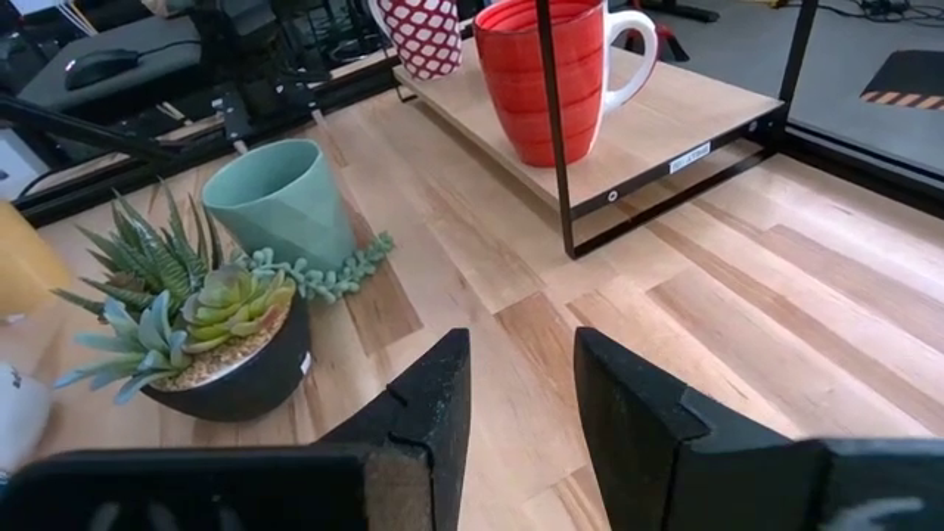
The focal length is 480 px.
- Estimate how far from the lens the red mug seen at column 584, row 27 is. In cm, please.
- 28.4 centimetres
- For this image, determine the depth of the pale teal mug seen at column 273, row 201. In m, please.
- 0.311 metres
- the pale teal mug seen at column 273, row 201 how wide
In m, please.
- 0.079 metres
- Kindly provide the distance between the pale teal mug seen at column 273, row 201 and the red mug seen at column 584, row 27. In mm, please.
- 223 millimetres
